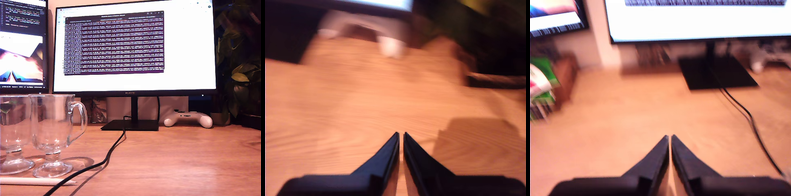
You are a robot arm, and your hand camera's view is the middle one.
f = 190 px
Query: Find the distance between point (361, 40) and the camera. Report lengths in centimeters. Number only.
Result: 38.3
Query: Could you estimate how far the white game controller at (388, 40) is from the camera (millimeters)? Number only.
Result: 336
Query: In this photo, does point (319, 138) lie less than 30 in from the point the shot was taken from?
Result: Yes.
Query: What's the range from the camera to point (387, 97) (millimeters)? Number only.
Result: 323
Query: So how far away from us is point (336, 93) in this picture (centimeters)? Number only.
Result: 32.6
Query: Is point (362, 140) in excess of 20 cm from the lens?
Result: Yes.
